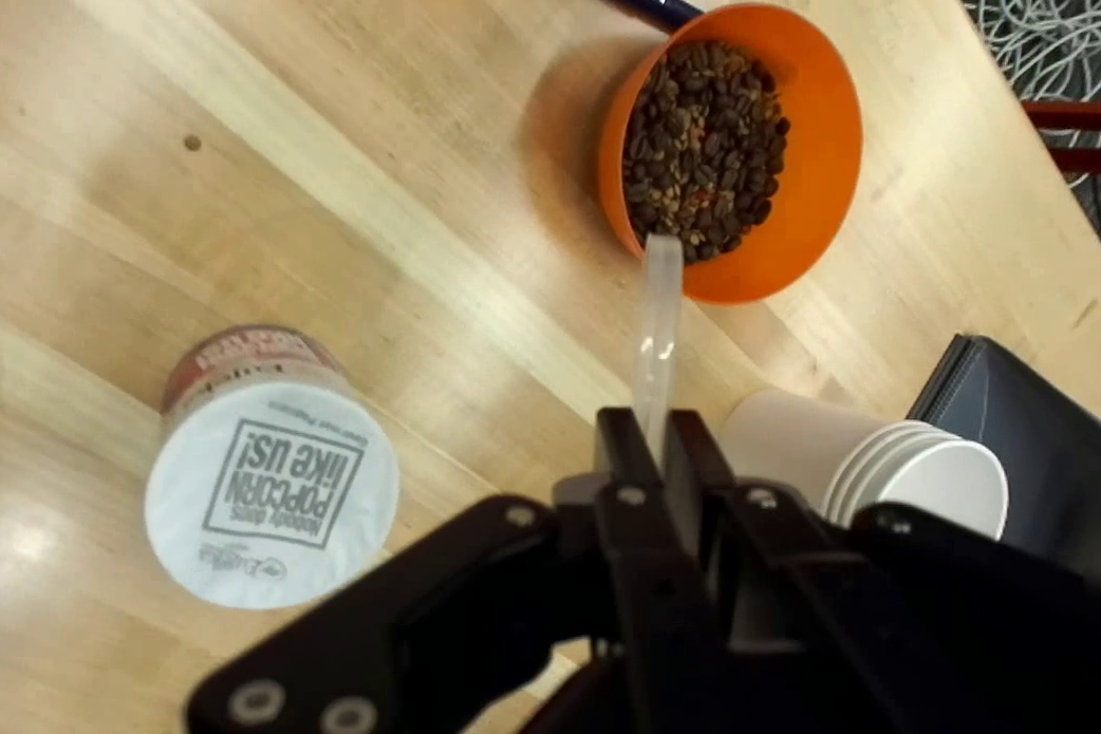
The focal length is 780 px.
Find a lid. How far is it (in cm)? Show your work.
Location: (273, 480)
Edges: (146, 494), (398, 494)
Span in the image = 398 − 146 = 252 px
Physical span ≈ 7.5 cm
Depth = focal length × physical span / span in the image = 780 × 7.5 / 252 = 23.2 cm
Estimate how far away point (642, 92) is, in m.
0.321
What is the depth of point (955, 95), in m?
0.406
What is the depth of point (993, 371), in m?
0.458
